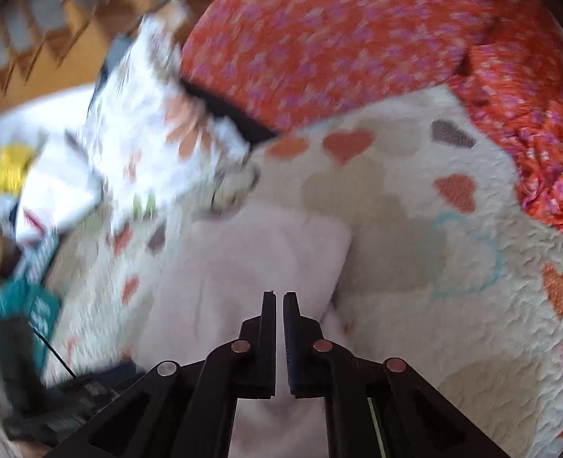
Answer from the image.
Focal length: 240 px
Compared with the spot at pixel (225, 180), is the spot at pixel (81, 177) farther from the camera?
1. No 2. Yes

2

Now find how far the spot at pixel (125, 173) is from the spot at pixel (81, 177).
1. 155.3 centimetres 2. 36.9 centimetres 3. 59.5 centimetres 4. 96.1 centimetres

2

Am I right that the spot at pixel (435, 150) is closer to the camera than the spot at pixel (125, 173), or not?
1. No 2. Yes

2

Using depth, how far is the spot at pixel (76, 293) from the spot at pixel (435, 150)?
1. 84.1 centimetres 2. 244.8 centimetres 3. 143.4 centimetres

1

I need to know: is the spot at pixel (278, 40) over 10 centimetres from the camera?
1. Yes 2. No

1

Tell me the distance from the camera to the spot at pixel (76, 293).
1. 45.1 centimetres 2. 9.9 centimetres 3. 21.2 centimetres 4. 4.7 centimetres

1

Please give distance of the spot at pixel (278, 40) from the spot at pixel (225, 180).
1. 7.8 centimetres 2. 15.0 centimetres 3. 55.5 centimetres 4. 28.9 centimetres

4

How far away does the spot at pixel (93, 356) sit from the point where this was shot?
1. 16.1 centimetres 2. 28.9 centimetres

2

